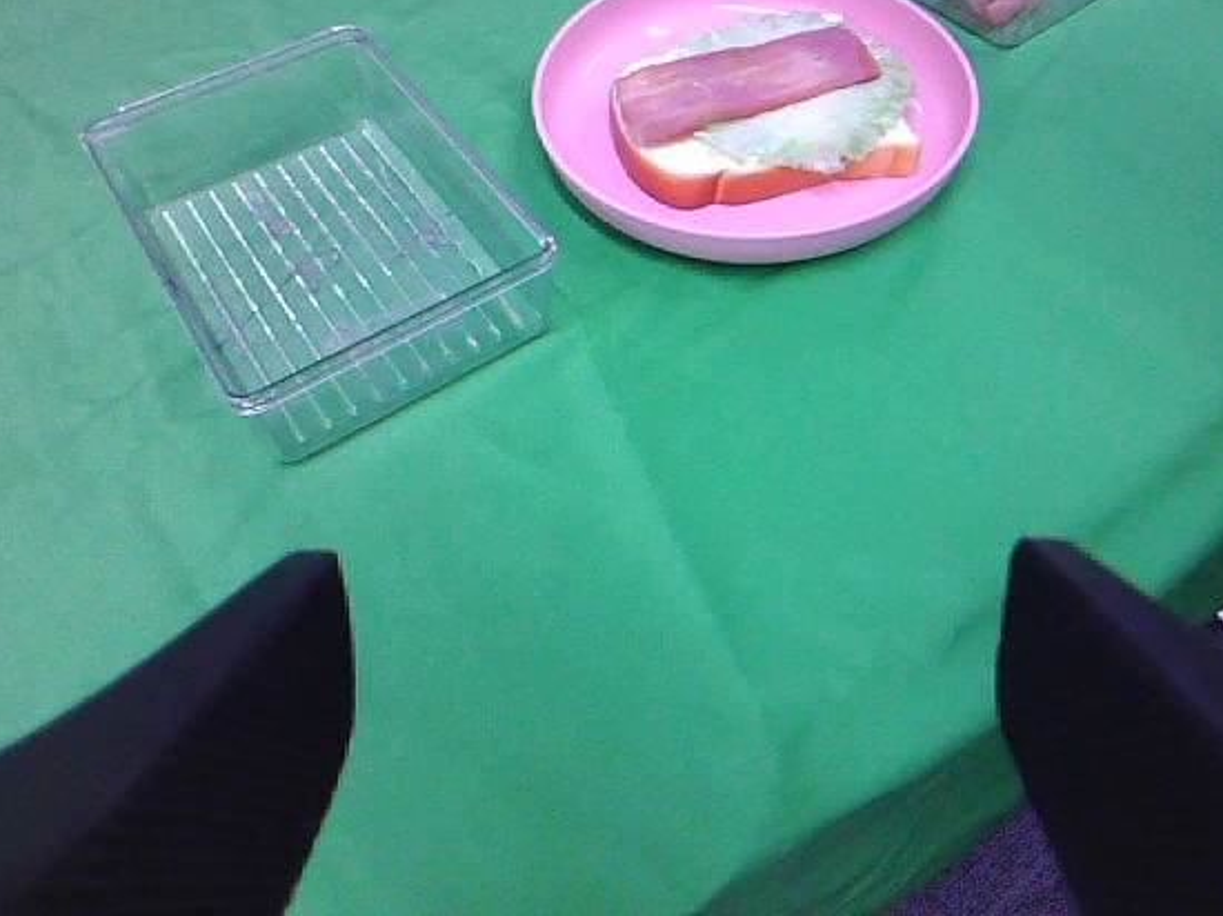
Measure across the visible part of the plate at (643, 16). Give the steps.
True size: about 20.7 cm
Edge pixels: (534, 110), (977, 110)
Size in the image = 977 - 534 = 443 px
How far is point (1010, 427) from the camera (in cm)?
43.1
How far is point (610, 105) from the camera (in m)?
0.545
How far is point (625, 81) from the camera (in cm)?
52.7
